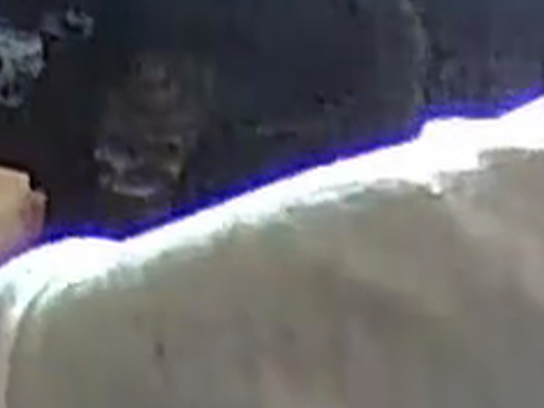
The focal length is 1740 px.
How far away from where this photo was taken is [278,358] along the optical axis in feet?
1.03

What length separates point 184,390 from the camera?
1.064 ft

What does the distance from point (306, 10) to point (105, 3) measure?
0.08 metres

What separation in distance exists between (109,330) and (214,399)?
31mm

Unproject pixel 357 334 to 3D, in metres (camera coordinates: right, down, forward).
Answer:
(0.015, 0.023, 0.309)

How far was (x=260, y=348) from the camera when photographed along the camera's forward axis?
0.32 metres

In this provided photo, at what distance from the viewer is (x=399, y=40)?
746 millimetres

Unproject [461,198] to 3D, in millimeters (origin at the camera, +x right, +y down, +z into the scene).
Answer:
(33, -1, 316)

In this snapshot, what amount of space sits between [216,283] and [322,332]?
0.090ft

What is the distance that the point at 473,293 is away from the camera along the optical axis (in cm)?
30.2

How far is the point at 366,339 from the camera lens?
309 millimetres

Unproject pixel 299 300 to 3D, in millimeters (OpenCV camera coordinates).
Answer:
(5, 17, 315)

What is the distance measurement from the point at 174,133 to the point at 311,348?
35.6 cm

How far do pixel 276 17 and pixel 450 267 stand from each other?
0.44 metres

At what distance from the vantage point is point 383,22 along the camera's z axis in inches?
28.86

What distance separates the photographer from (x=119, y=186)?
0.66 m

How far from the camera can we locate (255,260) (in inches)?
12.86
